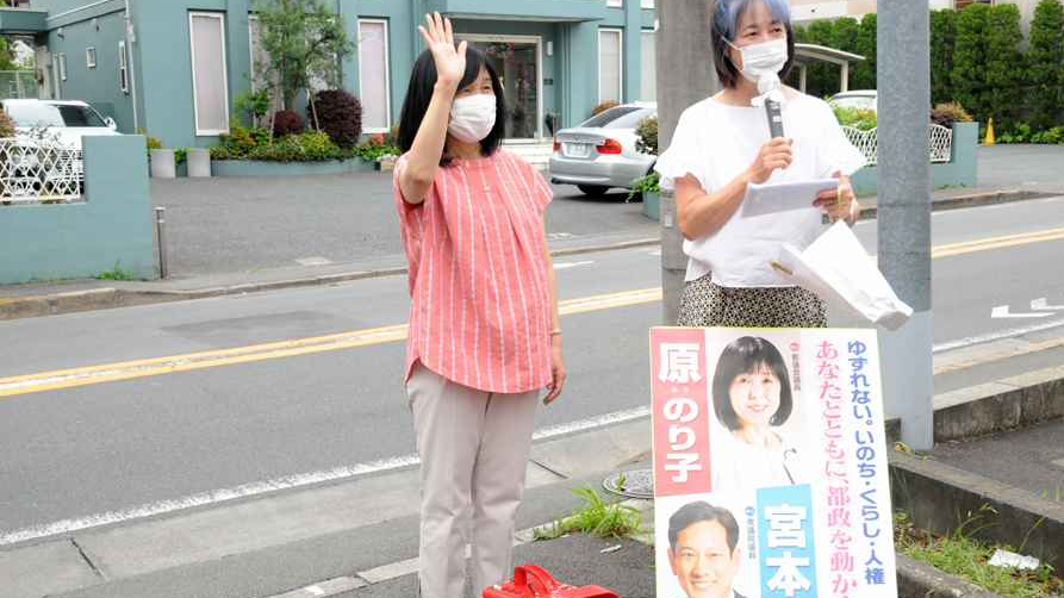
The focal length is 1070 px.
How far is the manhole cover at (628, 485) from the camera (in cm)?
482.8
